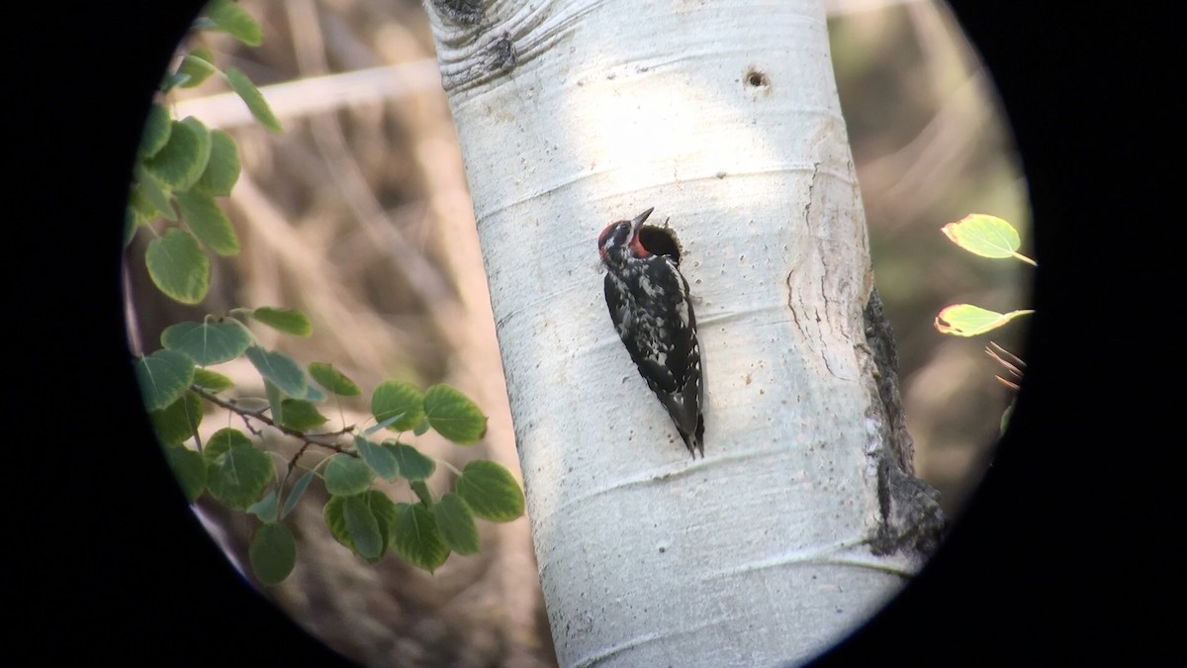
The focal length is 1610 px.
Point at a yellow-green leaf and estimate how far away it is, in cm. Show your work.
Location: (972, 320)
Endpoints: (936, 323), (1033, 312)
Size in the image = sqrt((1033 - 936)^2 + (323 - 312)^2) = 98 px
Physical size ≈ 7.0 cm
Distance = focal length * physical size / size in the image = 1610 * 7.0 / 98 = 115.0 cm
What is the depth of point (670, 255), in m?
1.14
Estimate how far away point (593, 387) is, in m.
1.11
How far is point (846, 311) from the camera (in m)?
1.16
